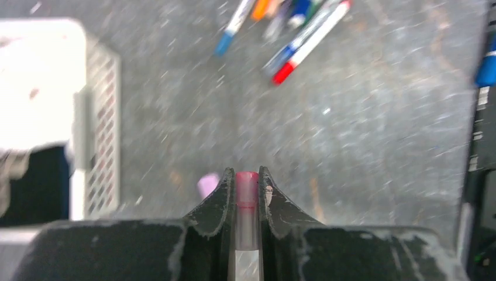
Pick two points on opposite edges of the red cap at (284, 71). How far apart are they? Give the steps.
Real span ≈ 2.8 cm
Edges: (274, 83), (291, 64)
Apparent span = √((291 − 274)² + (83 − 64)²) = 25 px
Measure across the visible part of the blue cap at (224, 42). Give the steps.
Real span ≈ 2.8 cm
Edges: (218, 55), (229, 34)
Apparent span = √((229 − 218)² + (55 − 34)²) = 24 px
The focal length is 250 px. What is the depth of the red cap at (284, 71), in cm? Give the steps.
Depth = focal length × real span ÷ apparent span = 250 × 2.8 ÷ 25 = 28.0 cm
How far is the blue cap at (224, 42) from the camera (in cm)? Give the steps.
Depth = focal length × real span ÷ apparent span = 250 × 2.8 ÷ 24 = 29.2 cm
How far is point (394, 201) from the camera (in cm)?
29.1
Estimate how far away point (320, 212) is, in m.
0.299
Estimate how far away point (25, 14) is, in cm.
33.2
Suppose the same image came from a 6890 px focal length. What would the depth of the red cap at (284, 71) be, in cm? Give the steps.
Depth = focal length × real span ÷ apparent span = 6890 × 2.8 ÷ 25 = 771.7 cm
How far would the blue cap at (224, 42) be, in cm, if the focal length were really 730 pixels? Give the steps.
Depth = focal length × real span ÷ apparent span = 730 × 2.8 ÷ 24 = 85.2 cm
